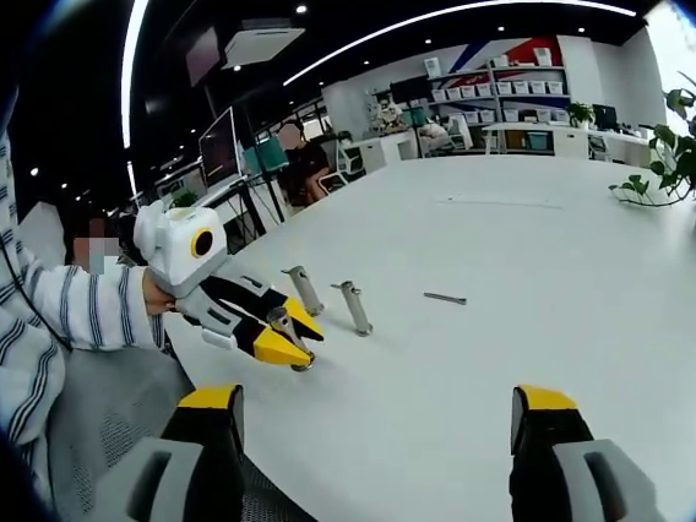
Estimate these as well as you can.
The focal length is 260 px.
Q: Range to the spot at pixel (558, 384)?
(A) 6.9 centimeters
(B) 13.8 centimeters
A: (B)
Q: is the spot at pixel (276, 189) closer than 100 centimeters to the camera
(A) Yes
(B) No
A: (B)
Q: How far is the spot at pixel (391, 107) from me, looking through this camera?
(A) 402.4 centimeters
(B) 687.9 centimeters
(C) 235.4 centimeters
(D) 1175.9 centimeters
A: (A)
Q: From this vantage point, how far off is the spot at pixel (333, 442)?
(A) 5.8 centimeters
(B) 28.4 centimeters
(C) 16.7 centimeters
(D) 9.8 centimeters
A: (C)
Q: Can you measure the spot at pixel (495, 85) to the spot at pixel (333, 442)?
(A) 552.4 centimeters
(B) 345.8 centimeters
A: (A)
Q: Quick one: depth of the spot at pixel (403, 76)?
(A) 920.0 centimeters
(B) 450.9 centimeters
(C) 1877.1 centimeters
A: (B)
